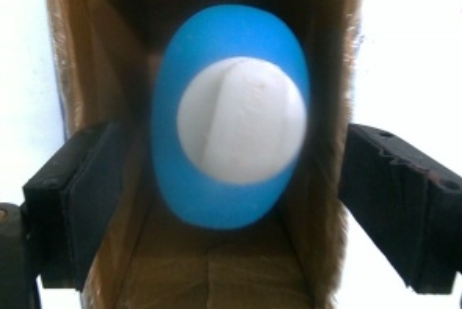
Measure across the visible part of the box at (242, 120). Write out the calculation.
Actual span ≈ 9.5 cm
Edge pixels: (68, 120), (346, 120)
Span in the image = 346 − 68 = 278 px
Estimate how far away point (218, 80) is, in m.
0.09
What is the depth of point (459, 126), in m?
0.28
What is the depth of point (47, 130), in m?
0.29
